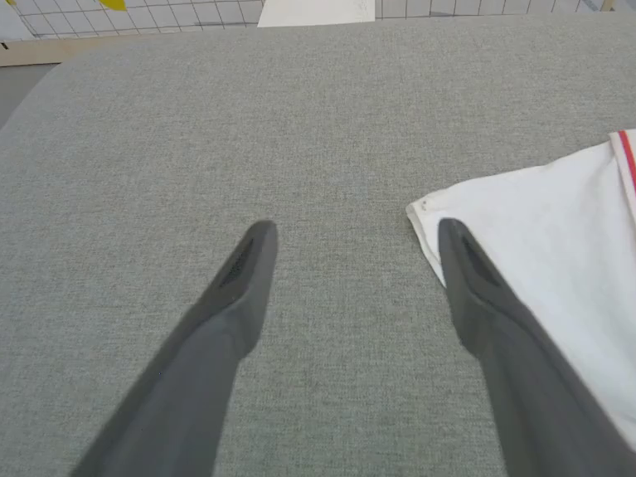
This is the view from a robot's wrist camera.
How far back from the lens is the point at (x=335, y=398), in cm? Around 17.5 centimetres.
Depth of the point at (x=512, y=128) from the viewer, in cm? 23.4 centimetres, roughly.
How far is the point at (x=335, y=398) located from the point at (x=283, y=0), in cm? They're about 81.0 centimetres apart.
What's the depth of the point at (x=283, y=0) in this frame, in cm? Estimated at 77.0 centimetres.
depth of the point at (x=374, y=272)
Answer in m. 0.199 metres or so.
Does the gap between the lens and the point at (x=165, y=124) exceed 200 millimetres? yes
